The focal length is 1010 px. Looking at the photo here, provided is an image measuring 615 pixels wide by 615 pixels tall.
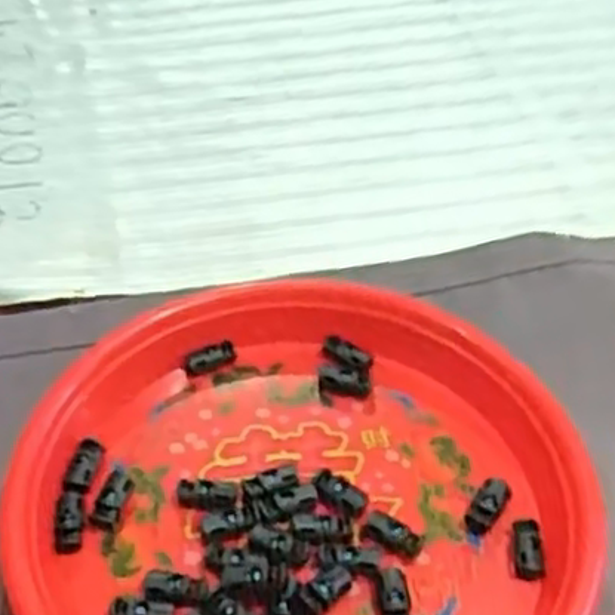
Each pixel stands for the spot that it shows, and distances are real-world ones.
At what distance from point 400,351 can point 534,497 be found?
0.332ft

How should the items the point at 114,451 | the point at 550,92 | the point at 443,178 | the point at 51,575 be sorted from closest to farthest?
1. the point at 51,575
2. the point at 114,451
3. the point at 443,178
4. the point at 550,92

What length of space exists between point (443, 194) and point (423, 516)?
0.240 m

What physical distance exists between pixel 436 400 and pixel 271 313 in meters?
0.096

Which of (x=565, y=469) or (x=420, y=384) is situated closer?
(x=565, y=469)

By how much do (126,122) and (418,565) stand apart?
0.384 metres

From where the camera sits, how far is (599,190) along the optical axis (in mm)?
641

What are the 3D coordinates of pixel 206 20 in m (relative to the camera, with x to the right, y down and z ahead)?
(-0.076, -0.212, 0.773)

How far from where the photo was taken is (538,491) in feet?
1.539

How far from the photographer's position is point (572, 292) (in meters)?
0.552

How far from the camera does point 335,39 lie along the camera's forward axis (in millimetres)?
760

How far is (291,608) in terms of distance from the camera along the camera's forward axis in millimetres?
420

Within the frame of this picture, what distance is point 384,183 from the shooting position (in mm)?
649

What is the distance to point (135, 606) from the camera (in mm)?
419

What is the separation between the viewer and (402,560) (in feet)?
1.451

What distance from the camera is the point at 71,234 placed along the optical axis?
603 millimetres

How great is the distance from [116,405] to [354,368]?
0.122 metres

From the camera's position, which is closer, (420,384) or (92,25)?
(420,384)

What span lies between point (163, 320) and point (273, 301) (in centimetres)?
5.8

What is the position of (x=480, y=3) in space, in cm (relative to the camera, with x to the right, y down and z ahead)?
(13.0, -22.7, 80.0)

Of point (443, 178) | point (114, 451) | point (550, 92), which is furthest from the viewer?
point (550, 92)

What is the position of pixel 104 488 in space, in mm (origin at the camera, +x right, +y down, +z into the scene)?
(-95, 84, 461)

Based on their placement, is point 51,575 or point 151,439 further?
point 151,439
